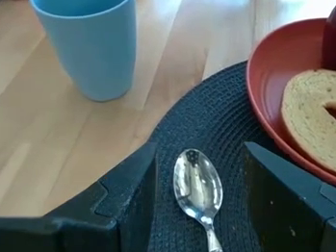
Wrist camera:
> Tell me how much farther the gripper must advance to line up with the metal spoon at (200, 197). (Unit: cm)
8.1 centimeters
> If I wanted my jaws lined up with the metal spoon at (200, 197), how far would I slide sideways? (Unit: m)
0.011 meters right
